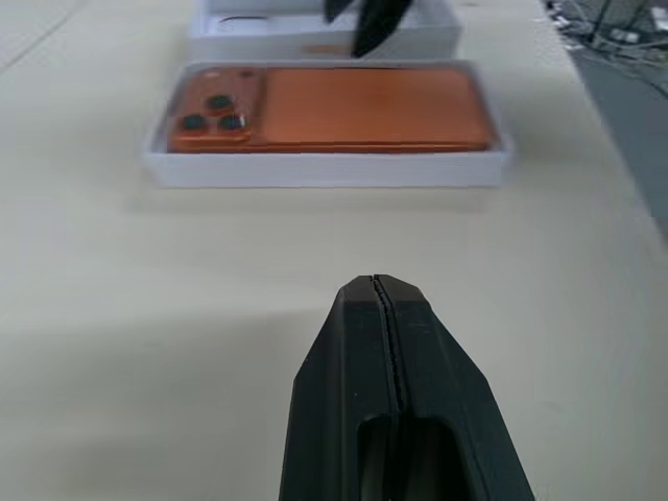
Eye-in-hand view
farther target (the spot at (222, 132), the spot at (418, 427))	the spot at (222, 132)
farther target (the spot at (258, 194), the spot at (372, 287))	the spot at (258, 194)
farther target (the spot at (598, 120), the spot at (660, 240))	the spot at (598, 120)
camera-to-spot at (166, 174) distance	19.6cm
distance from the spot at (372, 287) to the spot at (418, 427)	3.2cm
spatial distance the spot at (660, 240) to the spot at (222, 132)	20.9cm
